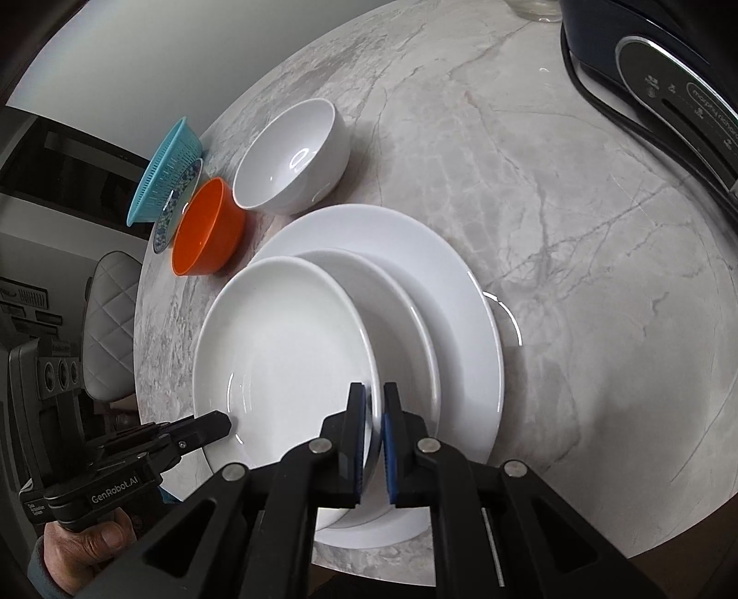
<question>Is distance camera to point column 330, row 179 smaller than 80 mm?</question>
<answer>No</answer>
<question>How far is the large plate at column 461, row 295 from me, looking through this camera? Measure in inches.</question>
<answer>Looks like 5.0 in.</answer>
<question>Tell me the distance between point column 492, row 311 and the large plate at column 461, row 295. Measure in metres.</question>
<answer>I'd say 0.027 m.</answer>
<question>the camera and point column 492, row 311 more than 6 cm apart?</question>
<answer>Yes</answer>
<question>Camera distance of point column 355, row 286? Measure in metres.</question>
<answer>Looks like 0.156 m.</answer>
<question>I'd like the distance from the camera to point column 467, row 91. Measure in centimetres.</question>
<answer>It's 16.7 cm away.</answer>
